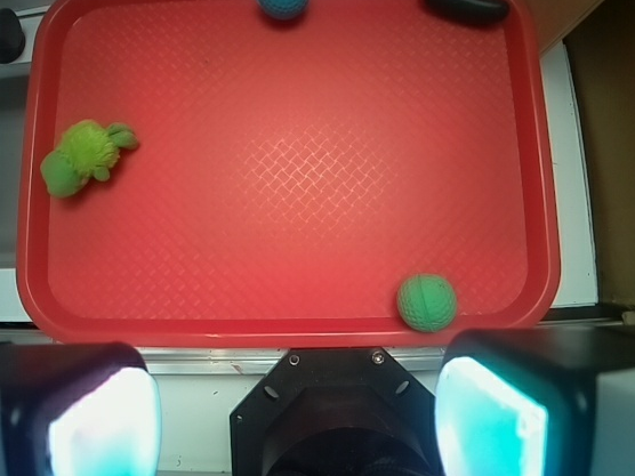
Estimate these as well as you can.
I'd like the distance from the camera to the red tray near (280, 168).

30.2cm

Estimate how far from the lens the yellow-green plush turtle near (82, 156) is.

26.8cm

Estimate the real-world distance between point (119, 325) and the yellow-green plush turtle near (82, 156).

13.4cm

Tell me the distance between the camera and point (119, 325).

27.8cm

What's the camera depth reading for the green ball near (427, 301)?

26.9cm

I'd like the distance from the camera to point (324, 87).

30.8cm

Say the depth of point (114, 240).

28.6cm

Distance between point (194, 156) and the red tray near (280, 168) please

7.0cm

